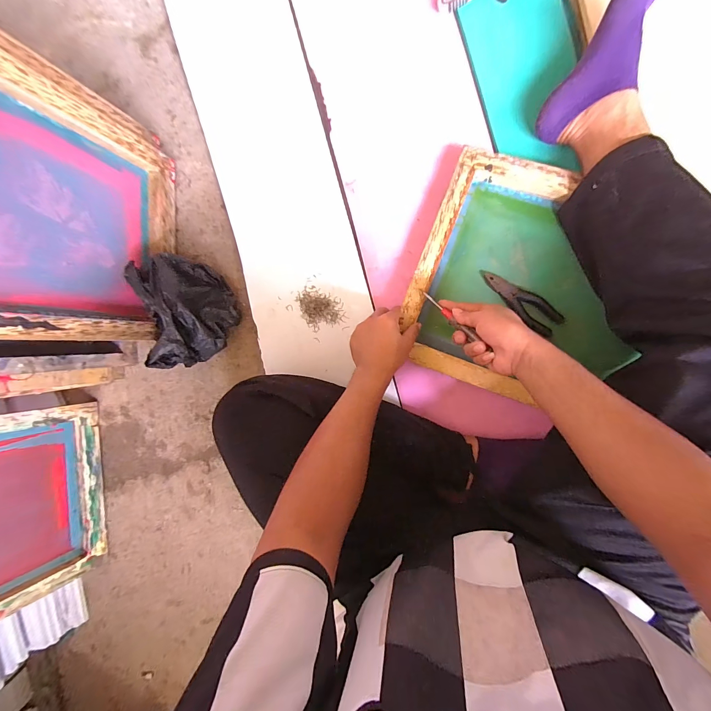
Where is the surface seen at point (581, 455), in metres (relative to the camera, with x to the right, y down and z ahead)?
(0.258, 0.115, 0.362)

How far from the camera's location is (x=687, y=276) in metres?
0.381

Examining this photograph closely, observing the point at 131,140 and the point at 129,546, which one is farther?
the point at 129,546

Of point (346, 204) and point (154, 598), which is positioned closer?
point (346, 204)

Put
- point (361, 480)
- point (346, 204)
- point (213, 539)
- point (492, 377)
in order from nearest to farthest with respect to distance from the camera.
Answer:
point (361, 480) → point (492, 377) → point (346, 204) → point (213, 539)

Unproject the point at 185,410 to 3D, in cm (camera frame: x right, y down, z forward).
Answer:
(-35.8, 11.5, 66.7)

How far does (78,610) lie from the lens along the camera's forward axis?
2.215 ft

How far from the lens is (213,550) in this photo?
2.166 feet

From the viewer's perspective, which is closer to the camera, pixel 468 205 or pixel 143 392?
pixel 468 205

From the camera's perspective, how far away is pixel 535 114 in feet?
1.693

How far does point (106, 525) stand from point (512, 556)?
0.796 meters

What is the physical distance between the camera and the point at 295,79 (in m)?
0.598

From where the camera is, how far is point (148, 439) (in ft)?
2.231

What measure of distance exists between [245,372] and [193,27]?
26.73 inches

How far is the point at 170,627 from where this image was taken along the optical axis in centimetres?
68.7

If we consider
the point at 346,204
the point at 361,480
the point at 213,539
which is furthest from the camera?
the point at 213,539

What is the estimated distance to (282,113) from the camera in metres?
0.610

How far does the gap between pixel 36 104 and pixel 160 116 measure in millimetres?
248

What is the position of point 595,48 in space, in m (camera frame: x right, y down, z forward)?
(0.353, -0.451, 0.466)

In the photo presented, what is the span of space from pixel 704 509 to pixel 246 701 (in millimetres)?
388

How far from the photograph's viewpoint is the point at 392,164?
1.920 ft

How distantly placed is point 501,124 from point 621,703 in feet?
2.329

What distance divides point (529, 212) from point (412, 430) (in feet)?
1.378
